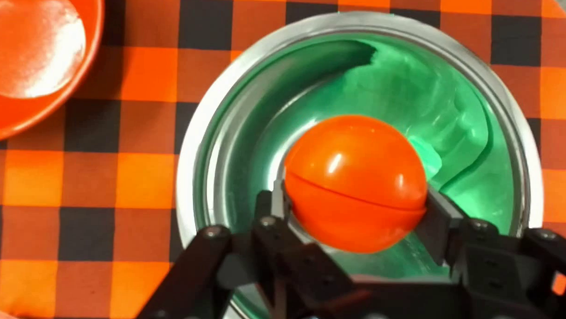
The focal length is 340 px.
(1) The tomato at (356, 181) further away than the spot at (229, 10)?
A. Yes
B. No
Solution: B
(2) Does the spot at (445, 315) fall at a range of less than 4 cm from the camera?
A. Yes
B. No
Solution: B
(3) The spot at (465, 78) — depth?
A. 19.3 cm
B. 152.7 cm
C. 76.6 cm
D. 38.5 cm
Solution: A
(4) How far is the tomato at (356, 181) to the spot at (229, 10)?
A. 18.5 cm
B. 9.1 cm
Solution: A
